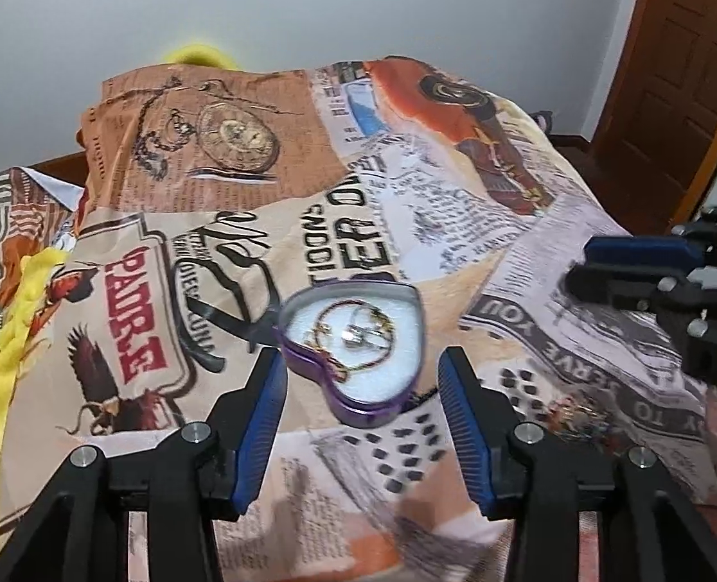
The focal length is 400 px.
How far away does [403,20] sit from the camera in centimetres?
122.7

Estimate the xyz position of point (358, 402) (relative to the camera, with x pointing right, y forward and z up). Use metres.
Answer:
(0.000, 0.225, -0.066)

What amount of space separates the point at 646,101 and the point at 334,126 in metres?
1.841

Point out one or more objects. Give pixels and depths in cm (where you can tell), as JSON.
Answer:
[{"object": "bedspread", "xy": [235, 230], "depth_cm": 38.1}, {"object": "purple heart-shaped tin", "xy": [357, 352], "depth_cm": 25.6}, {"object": "wooden door", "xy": [704, 6]}]

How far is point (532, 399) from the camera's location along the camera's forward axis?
0.225m

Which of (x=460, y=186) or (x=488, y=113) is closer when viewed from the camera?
(x=460, y=186)

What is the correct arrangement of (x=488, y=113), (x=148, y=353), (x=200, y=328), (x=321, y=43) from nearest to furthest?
(x=148, y=353) < (x=200, y=328) < (x=488, y=113) < (x=321, y=43)

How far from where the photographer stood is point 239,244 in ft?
1.142

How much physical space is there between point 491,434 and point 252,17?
4.642 ft

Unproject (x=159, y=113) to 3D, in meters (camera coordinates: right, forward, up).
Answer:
(-0.278, 0.455, 0.240)

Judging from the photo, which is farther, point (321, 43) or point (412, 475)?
point (321, 43)

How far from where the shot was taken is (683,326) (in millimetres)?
96

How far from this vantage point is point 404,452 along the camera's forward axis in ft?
0.754

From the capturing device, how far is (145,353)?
23.8 cm

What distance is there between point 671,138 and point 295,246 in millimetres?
2004

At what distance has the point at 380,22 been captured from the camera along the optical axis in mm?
1211

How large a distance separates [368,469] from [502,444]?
163 mm

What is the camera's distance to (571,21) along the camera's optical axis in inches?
54.52
